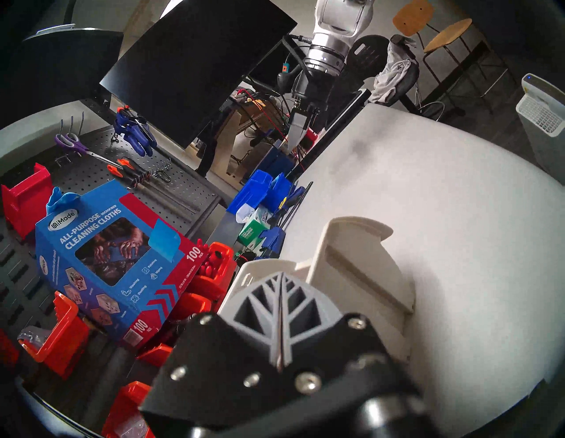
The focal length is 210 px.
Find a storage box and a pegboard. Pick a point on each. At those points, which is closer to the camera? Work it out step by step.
Storage box: pixel (256, 224), depth: about 73.3 cm
Pegboard: pixel (79, 175), depth: about 51.5 cm
Compare the depths: 51.5 < 73.3
Closer: pegboard
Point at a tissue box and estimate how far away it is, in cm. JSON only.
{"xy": [128, 294], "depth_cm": 27.8}
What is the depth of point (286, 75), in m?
0.42
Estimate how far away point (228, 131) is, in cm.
103.0
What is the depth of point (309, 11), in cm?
170.8
